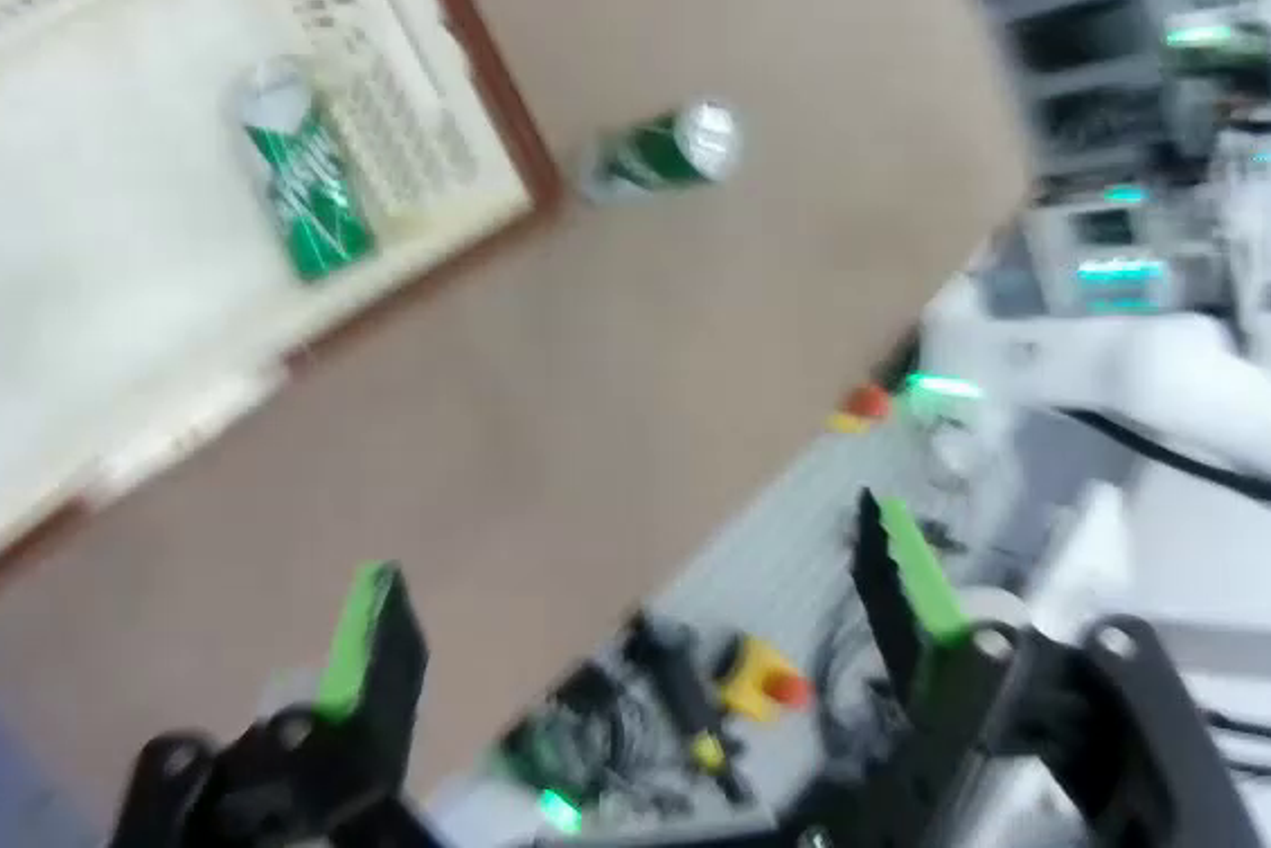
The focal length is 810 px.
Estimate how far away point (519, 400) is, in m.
0.579
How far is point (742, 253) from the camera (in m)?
0.697
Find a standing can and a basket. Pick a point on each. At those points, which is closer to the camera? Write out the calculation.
Standing can: pixel (663, 152), depth ≈ 51.6 cm
Basket: pixel (449, 10), depth ≈ 33.3 cm
Depths: 33.3 < 51.6
Closer to the camera: basket
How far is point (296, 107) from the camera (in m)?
0.470
